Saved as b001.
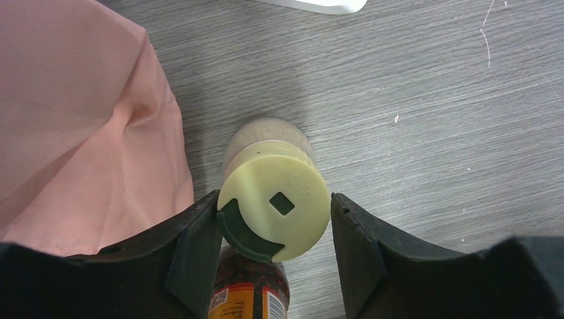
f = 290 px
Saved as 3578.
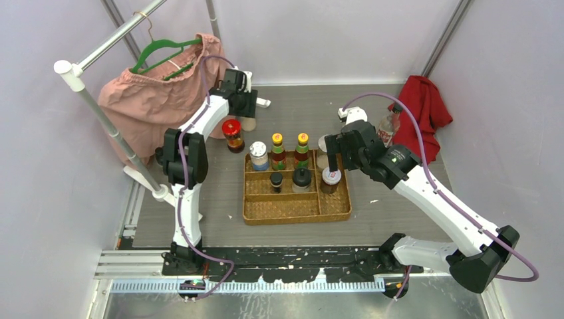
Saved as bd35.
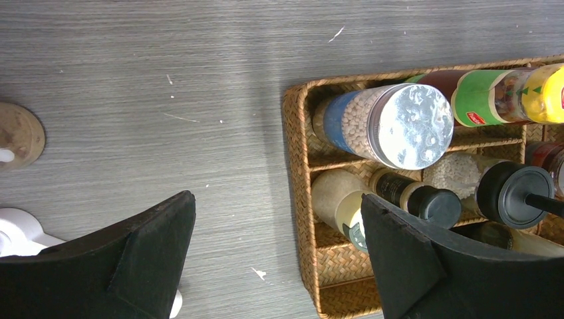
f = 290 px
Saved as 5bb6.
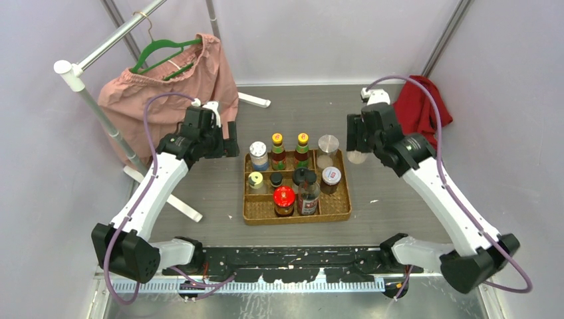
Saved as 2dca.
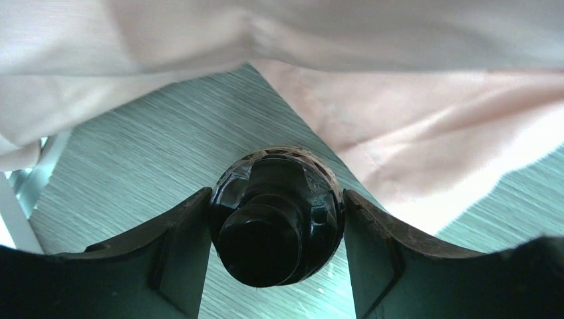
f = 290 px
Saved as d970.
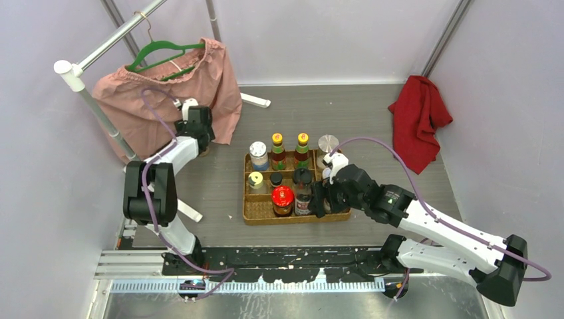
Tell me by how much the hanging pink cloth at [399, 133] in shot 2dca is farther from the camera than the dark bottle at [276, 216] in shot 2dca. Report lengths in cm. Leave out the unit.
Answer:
11.4
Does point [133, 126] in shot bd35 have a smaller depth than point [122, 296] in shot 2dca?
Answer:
No
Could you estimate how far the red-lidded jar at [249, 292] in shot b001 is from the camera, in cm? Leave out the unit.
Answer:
18.6
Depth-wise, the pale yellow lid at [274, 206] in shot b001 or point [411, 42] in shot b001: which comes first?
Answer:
pale yellow lid at [274, 206] in shot b001
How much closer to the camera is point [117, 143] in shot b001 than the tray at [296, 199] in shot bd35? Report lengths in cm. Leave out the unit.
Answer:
10.6
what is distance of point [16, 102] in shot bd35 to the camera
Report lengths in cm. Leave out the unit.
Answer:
27.6
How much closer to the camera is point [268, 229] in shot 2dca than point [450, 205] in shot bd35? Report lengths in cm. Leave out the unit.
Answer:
15.7
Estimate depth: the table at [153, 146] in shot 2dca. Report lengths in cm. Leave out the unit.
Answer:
23.6
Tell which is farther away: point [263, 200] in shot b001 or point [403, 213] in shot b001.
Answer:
point [403, 213] in shot b001
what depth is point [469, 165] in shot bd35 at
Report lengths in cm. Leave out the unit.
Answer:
30.3
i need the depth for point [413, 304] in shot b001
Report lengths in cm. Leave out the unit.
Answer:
5.8
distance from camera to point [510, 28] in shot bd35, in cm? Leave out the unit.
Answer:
35.3
